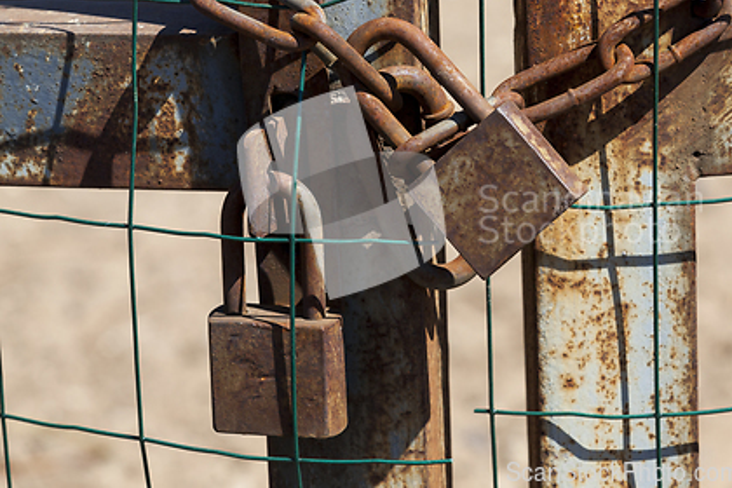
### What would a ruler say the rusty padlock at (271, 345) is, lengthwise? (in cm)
around 10.8 cm

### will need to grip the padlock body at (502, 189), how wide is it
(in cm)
around 5.4 cm

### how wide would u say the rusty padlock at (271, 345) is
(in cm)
around 5.6 cm

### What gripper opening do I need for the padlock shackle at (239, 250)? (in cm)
around 4.7 cm

